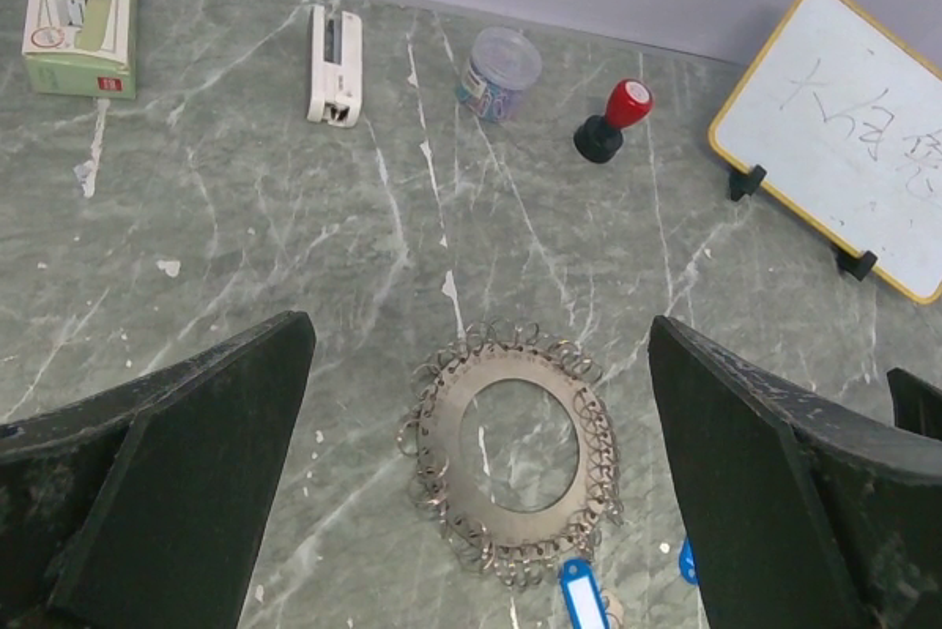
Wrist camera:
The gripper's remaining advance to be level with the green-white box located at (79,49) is 0.25 m.
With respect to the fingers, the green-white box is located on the left.
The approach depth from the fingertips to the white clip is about 0.29 m.
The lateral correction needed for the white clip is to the left.
